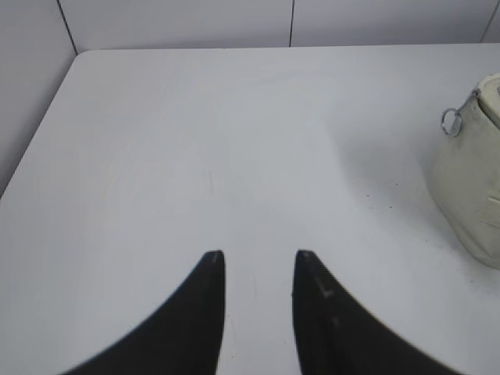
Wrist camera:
Where in the image can you see the bag? Answer: <473, 180>
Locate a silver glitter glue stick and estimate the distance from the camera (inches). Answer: I can't answer that: there isn't a silver glitter glue stick in the photo.
